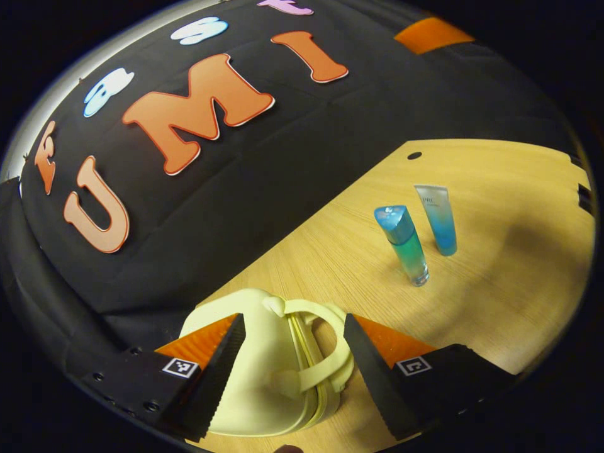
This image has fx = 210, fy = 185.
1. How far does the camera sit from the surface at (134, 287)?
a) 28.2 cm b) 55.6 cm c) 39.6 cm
b
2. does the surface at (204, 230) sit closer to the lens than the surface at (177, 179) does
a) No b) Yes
a
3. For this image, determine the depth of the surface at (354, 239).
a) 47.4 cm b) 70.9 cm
a
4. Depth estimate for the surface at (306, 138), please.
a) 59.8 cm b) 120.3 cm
a
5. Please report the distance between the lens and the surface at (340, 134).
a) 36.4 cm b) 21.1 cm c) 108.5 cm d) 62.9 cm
d
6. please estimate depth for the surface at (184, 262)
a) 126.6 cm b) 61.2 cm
b
